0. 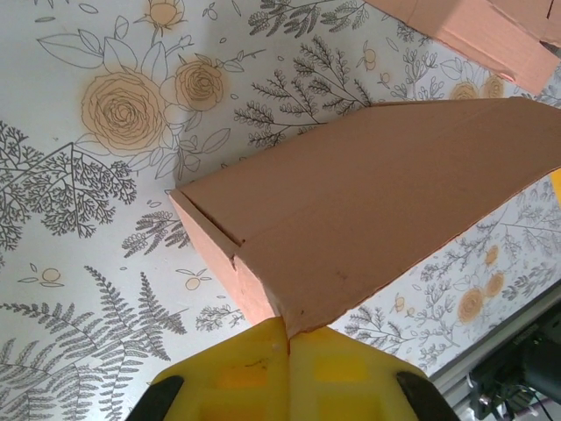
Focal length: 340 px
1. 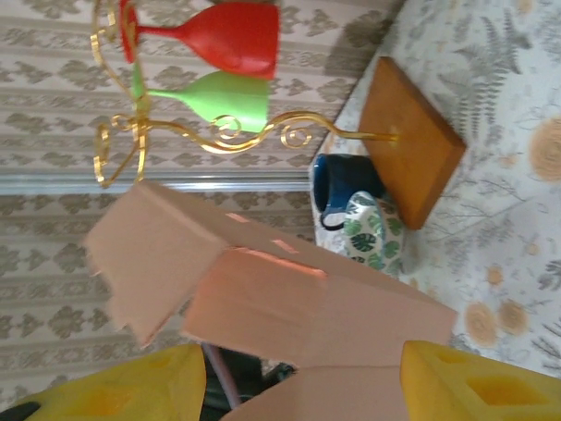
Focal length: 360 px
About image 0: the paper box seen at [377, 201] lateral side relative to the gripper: right
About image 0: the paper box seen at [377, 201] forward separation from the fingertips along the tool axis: 1.4 inches
